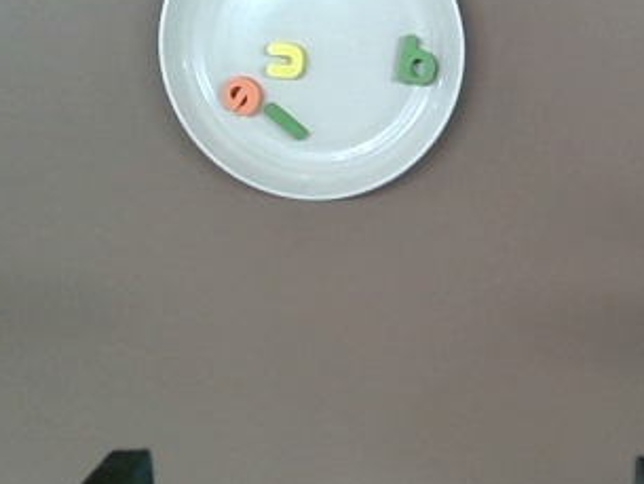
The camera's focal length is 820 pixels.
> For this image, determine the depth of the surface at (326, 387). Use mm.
626 millimeters
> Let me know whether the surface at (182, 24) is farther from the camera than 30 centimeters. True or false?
true
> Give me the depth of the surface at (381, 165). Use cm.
55.9 centimeters
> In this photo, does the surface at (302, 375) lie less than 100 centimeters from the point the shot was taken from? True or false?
true
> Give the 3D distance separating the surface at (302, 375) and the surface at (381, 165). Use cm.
17.2 centimeters
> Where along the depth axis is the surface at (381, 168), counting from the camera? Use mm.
559 millimeters
